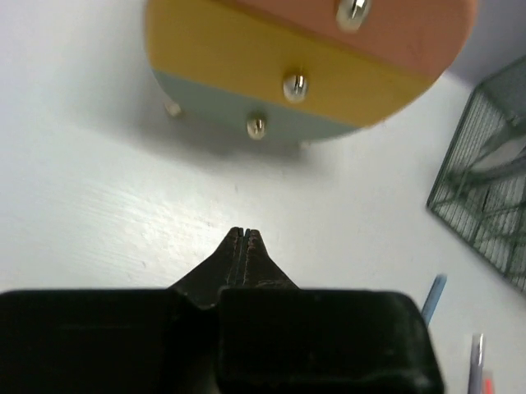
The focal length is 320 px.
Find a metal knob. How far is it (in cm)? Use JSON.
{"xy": [346, 18], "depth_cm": 18.4}
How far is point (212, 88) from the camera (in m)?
0.276
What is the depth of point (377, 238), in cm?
41.4
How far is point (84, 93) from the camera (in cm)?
32.3
